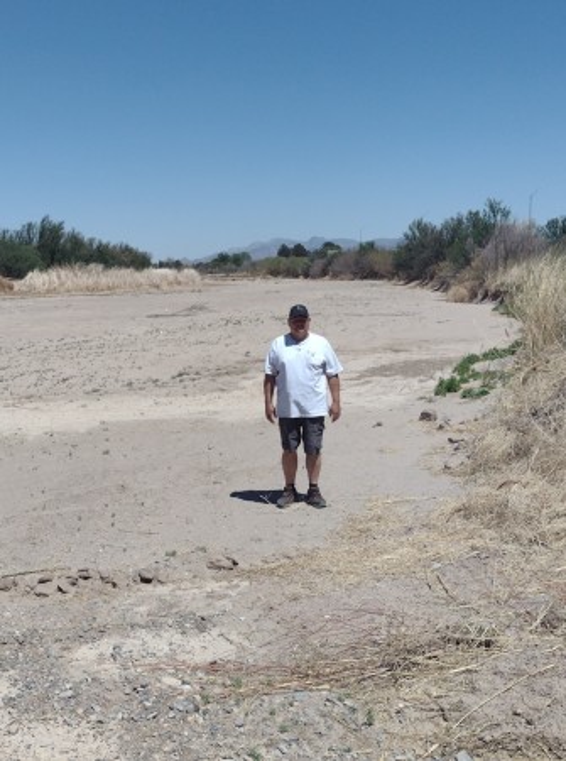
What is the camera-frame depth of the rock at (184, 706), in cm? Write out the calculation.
Edge pixels: (170, 704), (199, 708)
Actual span across the line of sight ≈ 13.8 cm
Span in the image = √((199 - 170)² + (708 - 704)²) = 29 px
Focal length ≈ 1000 px
Depth = focal length · actual span / span in the image = 1000 · 13.8 / 29 = 475.9 cm
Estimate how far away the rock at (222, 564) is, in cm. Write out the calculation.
Edge pixels: (207, 563), (238, 563)
Actual span across the line of sight ≈ 21.8 cm
Span in the image = 238 - 207 = 31 px
Depth = focal length · actual span / span in the image = 1000 · 21.8 / 31 = 703.2 cm
